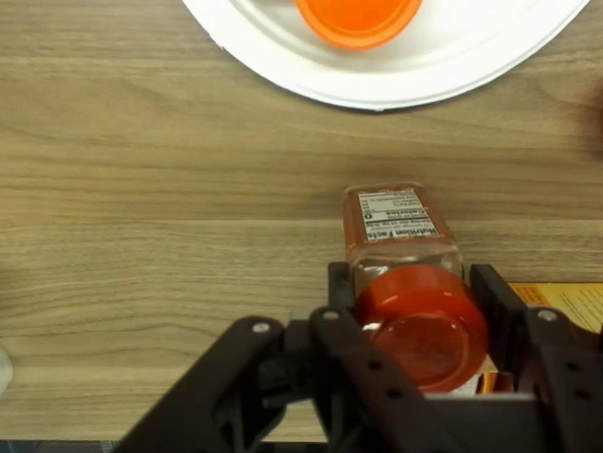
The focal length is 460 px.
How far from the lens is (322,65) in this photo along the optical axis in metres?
0.217

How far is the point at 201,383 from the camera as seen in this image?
3.87 inches

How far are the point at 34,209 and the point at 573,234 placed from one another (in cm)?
31.1

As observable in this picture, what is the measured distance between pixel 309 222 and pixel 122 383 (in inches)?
6.92

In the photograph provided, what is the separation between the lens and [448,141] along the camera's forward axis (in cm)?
24.3

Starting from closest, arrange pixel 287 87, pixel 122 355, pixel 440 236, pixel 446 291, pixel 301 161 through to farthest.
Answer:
1. pixel 446 291
2. pixel 440 236
3. pixel 287 87
4. pixel 301 161
5. pixel 122 355

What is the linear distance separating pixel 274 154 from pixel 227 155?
26 millimetres

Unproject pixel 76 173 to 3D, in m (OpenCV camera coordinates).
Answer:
(-0.125, -0.030, 0.266)

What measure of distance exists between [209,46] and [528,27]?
0.151 meters

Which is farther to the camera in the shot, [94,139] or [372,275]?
[94,139]

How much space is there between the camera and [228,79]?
24.0 cm

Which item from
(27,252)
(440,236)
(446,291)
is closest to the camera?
(446,291)

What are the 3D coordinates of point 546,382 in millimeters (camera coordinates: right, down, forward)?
(49, 31, 89)

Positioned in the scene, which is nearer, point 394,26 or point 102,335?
point 394,26

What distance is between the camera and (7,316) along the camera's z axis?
0.306 meters

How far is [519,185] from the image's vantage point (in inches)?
9.79

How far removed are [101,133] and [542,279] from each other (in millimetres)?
266

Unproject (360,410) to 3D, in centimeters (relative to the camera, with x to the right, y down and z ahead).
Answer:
(1.1, 3.5, 8.6)

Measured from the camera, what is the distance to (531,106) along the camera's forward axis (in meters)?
0.232

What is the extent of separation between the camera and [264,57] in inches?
8.49

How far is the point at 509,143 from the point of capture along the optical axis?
0.241 metres

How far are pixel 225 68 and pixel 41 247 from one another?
6.14 inches

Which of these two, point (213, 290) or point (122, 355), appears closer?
point (213, 290)
